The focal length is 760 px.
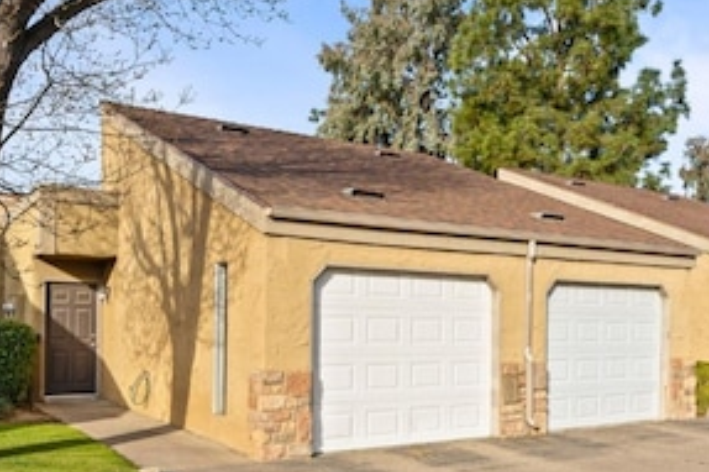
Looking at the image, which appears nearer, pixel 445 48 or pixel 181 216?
pixel 181 216

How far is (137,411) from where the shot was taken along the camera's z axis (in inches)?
504

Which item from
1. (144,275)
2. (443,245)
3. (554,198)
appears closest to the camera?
(443,245)

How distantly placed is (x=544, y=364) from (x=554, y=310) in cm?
94

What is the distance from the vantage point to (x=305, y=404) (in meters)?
9.37

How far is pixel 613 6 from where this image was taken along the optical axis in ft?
99.5

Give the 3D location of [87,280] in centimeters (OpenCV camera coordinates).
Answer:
(-544, 93, 1524)

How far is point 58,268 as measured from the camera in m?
15.0

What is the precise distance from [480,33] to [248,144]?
1914 cm

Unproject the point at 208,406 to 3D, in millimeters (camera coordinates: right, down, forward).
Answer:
(-2050, 2393, 10357)

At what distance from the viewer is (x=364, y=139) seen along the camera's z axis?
32082 millimetres

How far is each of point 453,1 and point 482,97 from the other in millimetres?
5322

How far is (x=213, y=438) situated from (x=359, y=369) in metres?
2.24

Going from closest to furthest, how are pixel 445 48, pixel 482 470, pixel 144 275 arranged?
pixel 482 470 < pixel 144 275 < pixel 445 48

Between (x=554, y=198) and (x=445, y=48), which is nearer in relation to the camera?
(x=554, y=198)

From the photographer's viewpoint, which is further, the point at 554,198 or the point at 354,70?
the point at 354,70

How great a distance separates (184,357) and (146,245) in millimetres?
2552

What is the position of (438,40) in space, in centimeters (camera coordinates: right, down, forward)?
(345, -804, 3311)

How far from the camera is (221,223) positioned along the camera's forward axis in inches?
414

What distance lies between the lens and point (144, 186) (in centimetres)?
1310

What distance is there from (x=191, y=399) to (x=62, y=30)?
5212mm

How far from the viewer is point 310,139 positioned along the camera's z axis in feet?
53.1

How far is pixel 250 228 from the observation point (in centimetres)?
977
